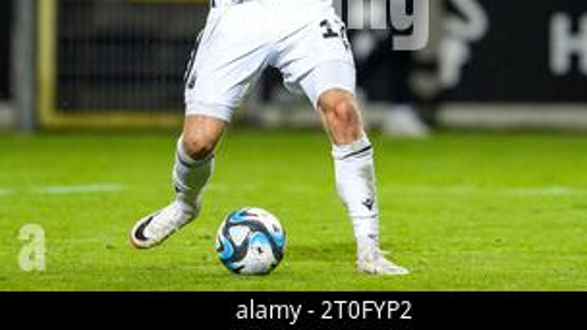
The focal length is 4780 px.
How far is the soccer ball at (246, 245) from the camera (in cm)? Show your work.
Opposite edges: (216, 241), (286, 241)
Real size ≈ 25.6 cm
Size in pixels = 286 - 216 = 70 px
Distance from the camera = focal length × real size / size in pixels = 4780 × 25.6 / 70 = 1748.1 cm
